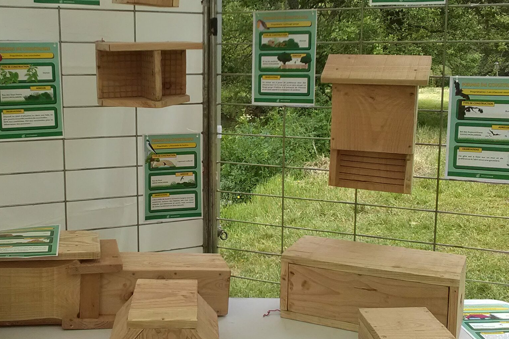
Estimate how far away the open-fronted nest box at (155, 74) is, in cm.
200.8
